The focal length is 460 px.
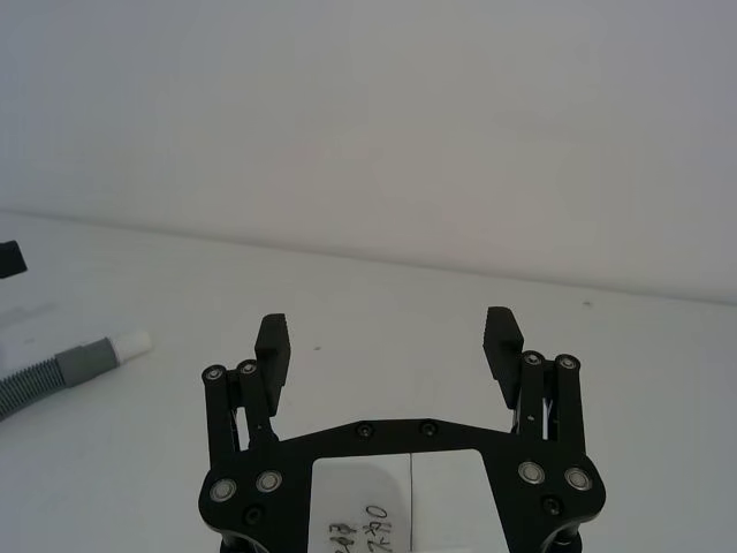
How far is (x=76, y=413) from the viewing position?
359mm

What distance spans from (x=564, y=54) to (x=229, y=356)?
0.411m

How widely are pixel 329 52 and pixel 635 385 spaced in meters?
0.416

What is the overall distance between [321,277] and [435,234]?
148 millimetres

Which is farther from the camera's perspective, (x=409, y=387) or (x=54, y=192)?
(x=54, y=192)

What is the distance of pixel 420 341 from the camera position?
0.417m

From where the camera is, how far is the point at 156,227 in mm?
632

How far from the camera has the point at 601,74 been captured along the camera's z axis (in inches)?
16.36

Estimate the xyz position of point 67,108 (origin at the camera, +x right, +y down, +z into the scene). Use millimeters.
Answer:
(-368, -207, 553)

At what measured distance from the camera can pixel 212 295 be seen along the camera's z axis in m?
0.476

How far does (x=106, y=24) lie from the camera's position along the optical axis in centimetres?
48.6

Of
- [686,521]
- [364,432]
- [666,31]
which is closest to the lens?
[364,432]

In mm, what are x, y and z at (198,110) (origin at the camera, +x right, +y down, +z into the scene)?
(-191, -191, 515)

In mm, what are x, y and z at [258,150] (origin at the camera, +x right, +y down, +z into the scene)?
(-125, -148, 529)

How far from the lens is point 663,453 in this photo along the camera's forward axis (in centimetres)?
32.2

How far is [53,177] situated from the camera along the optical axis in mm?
626

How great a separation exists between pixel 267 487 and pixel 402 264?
46.2 centimetres

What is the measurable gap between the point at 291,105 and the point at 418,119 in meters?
0.138

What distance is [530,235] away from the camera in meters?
0.514

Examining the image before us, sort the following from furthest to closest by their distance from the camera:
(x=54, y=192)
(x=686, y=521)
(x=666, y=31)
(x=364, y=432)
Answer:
(x=54, y=192) > (x=666, y=31) > (x=686, y=521) > (x=364, y=432)

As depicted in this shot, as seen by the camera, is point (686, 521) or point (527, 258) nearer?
point (686, 521)

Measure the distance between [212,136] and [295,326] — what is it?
0.842 ft

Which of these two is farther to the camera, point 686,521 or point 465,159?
point 465,159
